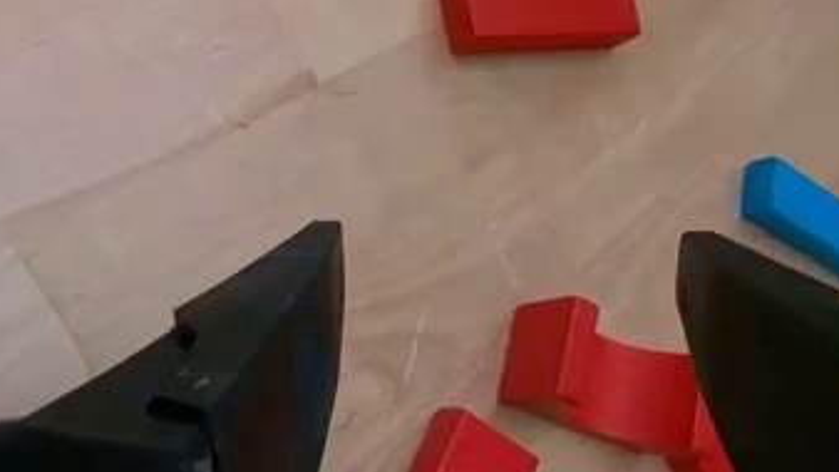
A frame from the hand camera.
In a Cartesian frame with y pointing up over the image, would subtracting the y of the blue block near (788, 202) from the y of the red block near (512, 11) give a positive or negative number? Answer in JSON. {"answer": "positive"}
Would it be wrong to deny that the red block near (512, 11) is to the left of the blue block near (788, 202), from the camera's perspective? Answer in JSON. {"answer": "yes"}
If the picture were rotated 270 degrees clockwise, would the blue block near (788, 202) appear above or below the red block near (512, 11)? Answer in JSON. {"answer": "above"}
